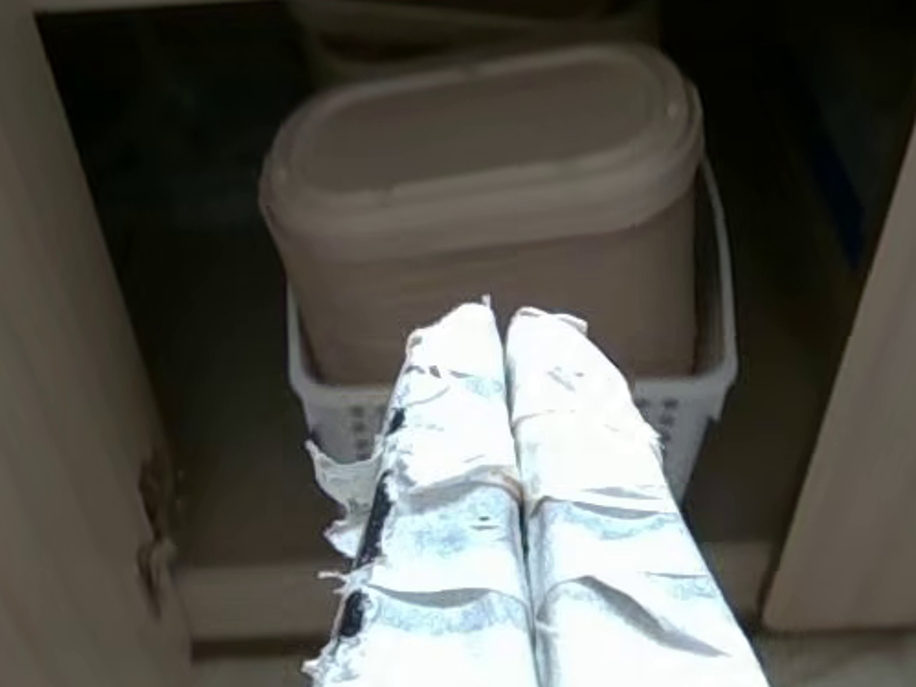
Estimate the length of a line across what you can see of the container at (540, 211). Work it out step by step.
Actual span: about 22.5 cm
Edges: (267, 219), (695, 208)
Apparent span = sqrt((695 - 267)^2 + (219 - 208)^2) = 428 px
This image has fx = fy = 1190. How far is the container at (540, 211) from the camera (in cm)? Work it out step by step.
Depth = focal length * actual span / apparent span = 1190 * 22.5 / 428 = 62.6 cm
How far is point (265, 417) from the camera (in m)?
0.914
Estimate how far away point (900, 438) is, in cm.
65.4
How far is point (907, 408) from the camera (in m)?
0.636
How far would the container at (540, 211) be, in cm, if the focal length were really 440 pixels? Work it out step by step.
Depth = focal length * actual span / apparent span = 440 * 22.5 / 428 = 23.1 cm
